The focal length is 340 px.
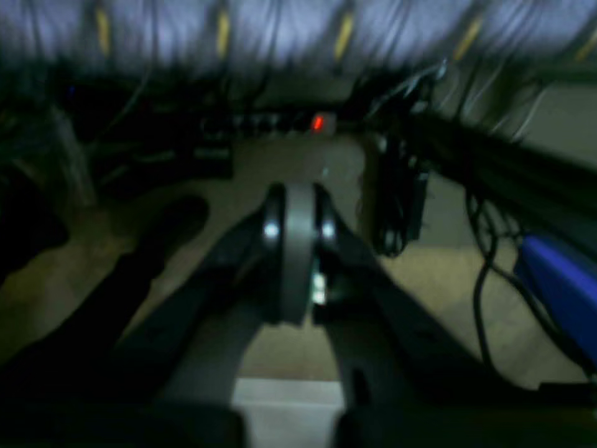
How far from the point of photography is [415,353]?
0.059 meters

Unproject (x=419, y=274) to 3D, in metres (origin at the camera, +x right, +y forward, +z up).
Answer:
(0.260, 0.733, -0.109)

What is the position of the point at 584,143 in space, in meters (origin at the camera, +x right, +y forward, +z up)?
(0.508, 0.609, 0.143)

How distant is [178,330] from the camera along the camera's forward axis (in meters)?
0.062

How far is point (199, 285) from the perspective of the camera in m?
0.077

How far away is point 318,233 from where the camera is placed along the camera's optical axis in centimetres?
9.7

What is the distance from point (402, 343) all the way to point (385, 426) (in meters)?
0.023

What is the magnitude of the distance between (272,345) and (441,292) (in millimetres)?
409

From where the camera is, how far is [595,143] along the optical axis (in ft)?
1.995

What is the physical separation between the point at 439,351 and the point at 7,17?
15.5cm

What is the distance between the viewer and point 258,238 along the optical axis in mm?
96

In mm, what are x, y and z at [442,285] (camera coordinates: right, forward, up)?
(313, 742, -134)

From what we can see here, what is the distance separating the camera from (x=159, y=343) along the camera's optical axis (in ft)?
0.194

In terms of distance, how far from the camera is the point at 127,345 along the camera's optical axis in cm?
5.9

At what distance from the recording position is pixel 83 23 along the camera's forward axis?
0.348 ft
